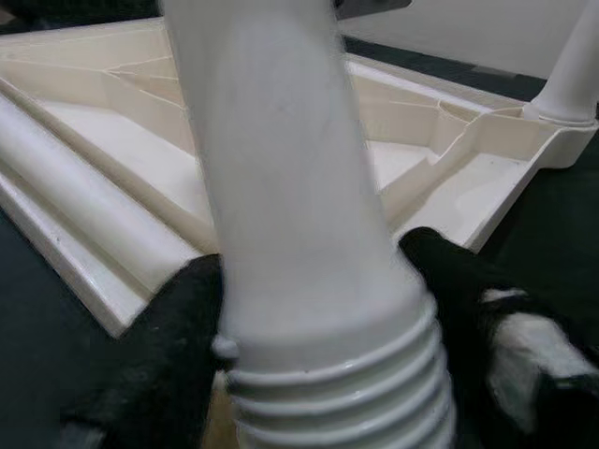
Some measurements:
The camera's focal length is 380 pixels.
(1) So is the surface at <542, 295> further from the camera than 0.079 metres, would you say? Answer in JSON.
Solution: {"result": true}
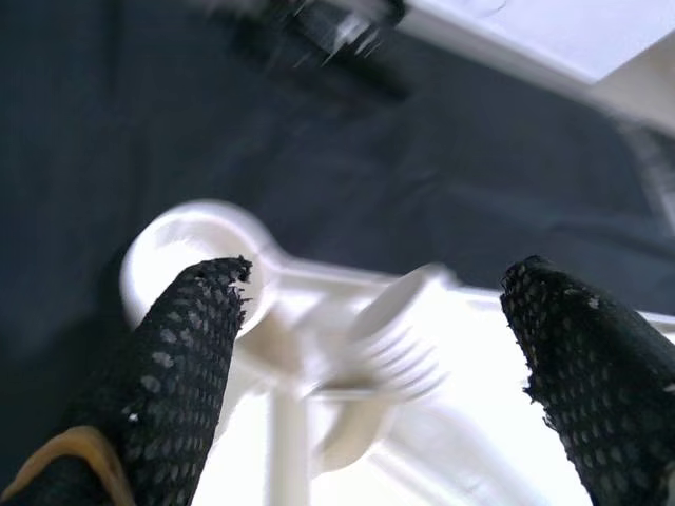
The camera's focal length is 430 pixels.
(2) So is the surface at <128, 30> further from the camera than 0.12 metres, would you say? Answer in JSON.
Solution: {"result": true}
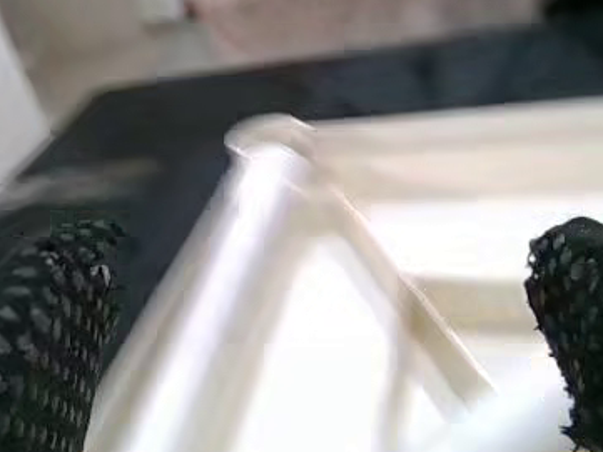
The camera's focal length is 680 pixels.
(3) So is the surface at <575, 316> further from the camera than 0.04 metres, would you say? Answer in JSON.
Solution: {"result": true}
